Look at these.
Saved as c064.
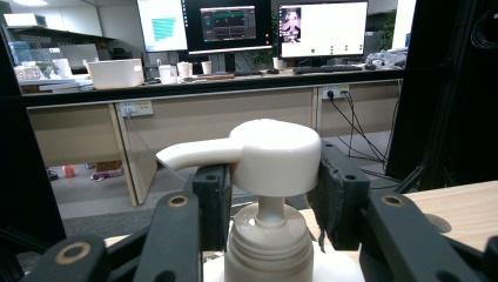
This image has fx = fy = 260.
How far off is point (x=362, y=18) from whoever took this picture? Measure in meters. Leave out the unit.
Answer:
1.68
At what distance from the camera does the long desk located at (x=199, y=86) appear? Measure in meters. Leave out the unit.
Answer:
1.02
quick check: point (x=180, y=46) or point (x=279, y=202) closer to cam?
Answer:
point (x=279, y=202)
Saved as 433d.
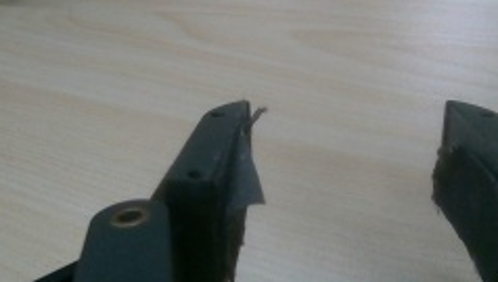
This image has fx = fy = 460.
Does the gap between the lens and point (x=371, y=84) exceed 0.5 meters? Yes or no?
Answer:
No.
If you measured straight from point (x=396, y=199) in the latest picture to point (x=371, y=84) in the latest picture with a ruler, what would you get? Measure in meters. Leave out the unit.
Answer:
0.06
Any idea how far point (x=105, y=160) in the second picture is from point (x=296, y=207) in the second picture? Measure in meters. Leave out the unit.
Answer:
0.09
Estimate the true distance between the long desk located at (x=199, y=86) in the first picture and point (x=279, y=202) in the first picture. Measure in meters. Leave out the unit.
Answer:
0.98
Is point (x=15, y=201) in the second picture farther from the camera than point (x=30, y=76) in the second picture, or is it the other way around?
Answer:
point (x=30, y=76) in the second picture
